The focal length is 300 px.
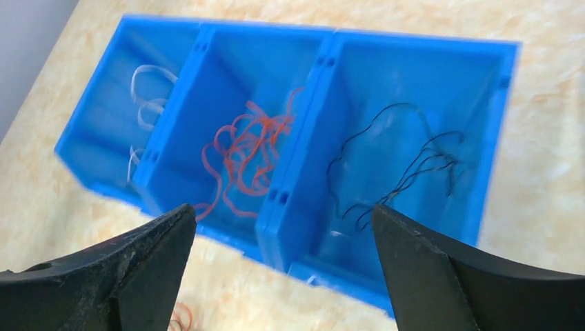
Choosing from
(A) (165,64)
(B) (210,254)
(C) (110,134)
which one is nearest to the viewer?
(B) (210,254)

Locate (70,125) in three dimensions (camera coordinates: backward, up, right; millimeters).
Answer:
(-368, 53, -277)

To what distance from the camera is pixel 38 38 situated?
64.2cm

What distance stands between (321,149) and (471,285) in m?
0.234

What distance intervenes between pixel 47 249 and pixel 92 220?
94 mm

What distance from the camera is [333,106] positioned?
299mm

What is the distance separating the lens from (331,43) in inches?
11.26

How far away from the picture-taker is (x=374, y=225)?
0.145 metres

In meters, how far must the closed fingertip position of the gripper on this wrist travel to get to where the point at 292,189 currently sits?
0.106

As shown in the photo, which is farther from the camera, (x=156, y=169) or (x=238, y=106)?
(x=238, y=106)

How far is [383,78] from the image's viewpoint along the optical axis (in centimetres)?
31.4

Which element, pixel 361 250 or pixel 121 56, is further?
pixel 121 56

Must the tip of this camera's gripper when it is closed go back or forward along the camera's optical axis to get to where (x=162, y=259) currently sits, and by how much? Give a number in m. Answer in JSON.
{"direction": "back", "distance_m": 0.040}

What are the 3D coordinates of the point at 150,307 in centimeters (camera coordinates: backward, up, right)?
(-9.9, -4.7, -4.8)

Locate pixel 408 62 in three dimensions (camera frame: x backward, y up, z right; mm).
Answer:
(-279, 99, 109)

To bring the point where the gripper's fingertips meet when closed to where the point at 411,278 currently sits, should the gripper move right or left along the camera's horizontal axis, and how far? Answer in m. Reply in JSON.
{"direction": "right", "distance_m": 0.045}

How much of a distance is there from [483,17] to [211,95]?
34.8cm

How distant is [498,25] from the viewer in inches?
14.04

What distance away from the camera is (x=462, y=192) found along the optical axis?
274mm

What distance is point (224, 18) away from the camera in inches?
19.70

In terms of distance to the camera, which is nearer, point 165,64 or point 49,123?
point 165,64

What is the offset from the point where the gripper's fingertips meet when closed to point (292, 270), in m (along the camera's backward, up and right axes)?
(-0.144, -0.081, 0.003)

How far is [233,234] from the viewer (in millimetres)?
324

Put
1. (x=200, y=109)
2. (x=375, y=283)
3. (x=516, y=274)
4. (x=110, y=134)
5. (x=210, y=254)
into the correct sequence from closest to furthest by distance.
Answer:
(x=516, y=274), (x=375, y=283), (x=200, y=109), (x=210, y=254), (x=110, y=134)

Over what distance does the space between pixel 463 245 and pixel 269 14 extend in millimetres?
475

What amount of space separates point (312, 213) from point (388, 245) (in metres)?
0.193
